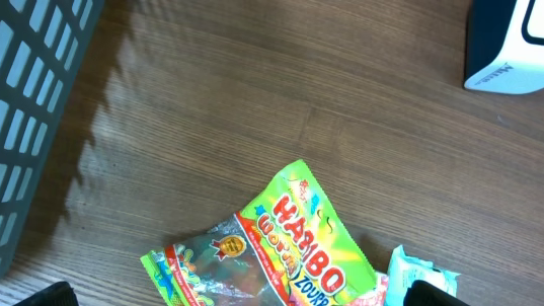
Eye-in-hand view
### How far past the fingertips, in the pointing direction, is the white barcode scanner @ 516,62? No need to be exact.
10 in along the approach axis.

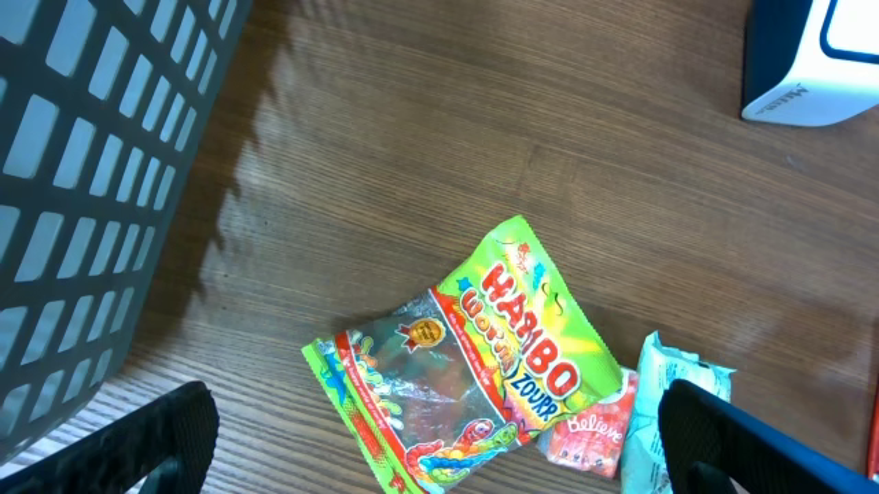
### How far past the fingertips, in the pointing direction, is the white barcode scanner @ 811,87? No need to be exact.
10 in along the approach axis.

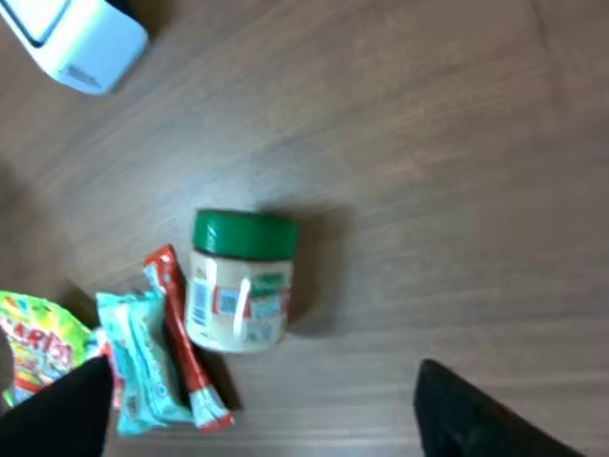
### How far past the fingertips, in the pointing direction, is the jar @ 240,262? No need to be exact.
5 in along the approach axis.

